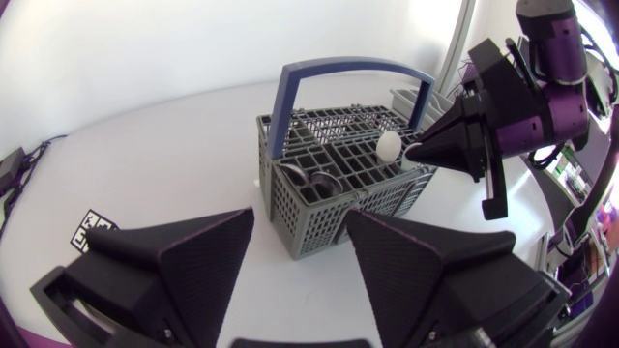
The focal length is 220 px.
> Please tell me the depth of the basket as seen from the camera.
20.2 cm
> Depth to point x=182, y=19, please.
41.2 cm
